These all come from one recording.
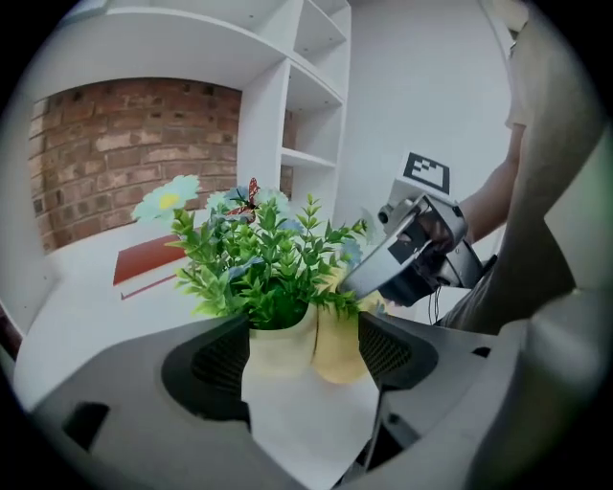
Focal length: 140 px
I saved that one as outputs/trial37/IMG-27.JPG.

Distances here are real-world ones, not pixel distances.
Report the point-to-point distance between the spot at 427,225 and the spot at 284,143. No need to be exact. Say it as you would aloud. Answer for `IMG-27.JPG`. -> Seven hundred thirty-four millimetres
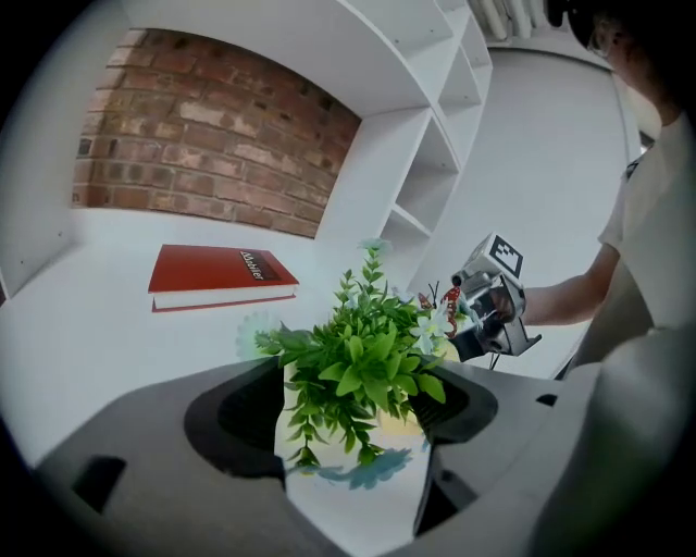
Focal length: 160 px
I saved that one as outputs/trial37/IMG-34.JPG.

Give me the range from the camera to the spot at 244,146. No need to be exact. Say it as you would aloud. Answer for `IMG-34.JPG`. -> Three hundred twenty-two millimetres
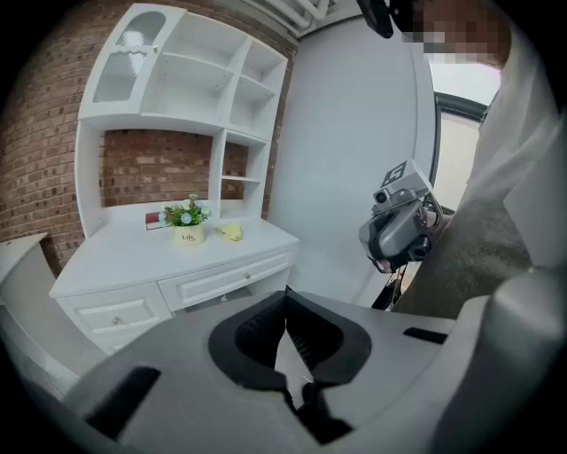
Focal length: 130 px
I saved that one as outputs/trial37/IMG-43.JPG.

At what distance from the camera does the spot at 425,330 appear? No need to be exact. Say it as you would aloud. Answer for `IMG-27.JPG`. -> Forty-eight millimetres
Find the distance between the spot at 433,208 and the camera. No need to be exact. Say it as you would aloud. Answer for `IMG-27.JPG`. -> One hundred seven millimetres
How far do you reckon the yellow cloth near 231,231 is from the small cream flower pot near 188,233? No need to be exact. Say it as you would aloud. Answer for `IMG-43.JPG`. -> One hundred eighty millimetres
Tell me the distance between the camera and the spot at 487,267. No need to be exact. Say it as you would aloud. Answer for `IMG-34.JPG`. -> One hundred sixty-nine millimetres
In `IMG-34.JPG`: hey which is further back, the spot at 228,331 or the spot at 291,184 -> The spot at 291,184
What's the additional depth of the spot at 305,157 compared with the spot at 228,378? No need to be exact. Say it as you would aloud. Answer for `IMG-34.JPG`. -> Three hundred eighty-six millimetres
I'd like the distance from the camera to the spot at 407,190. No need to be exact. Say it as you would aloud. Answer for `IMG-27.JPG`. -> One hundred twenty-eight millimetres
